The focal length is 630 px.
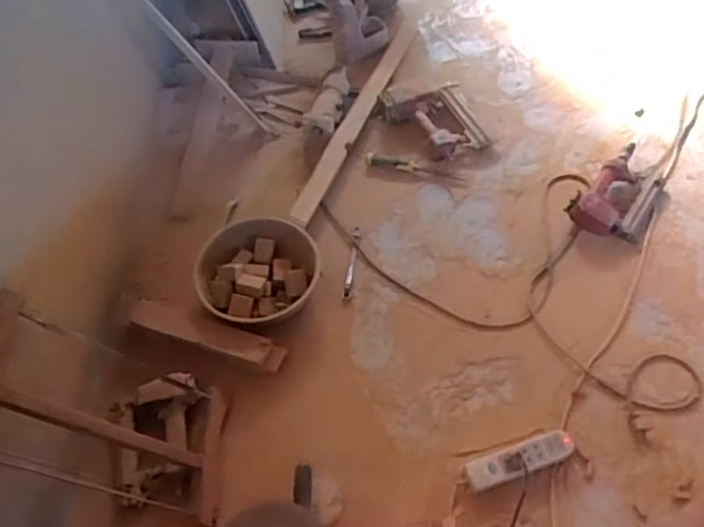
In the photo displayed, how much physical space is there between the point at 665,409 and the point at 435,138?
0.832m

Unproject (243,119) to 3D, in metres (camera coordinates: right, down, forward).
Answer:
(-0.287, -0.380, 1.669)

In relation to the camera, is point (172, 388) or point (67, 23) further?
point (67, 23)

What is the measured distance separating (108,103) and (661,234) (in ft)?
4.415

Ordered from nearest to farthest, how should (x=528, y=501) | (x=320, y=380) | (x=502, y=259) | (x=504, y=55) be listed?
(x=528, y=501), (x=320, y=380), (x=502, y=259), (x=504, y=55)

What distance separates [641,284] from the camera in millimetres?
1393

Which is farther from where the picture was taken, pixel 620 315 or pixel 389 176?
pixel 389 176

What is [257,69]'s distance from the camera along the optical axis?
5.886 feet

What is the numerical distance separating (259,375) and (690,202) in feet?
3.605

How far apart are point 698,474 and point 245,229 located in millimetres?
1035

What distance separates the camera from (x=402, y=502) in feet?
3.856

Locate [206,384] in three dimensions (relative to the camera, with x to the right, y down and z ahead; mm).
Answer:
(-290, 243, 1267)

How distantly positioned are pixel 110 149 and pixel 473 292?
943 millimetres

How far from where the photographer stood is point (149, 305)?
1.327m

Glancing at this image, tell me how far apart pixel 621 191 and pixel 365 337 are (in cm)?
72.3

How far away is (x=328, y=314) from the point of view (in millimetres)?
1373

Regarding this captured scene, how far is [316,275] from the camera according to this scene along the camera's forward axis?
1424mm

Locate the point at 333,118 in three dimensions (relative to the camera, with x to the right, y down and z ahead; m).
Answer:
(-0.047, -0.374, 1.630)

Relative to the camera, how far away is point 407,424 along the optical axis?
49.35 inches

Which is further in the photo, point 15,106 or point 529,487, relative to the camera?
point 15,106

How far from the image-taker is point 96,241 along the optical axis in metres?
1.458

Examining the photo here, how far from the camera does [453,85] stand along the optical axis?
1721 millimetres

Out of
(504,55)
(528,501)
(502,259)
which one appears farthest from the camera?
(504,55)
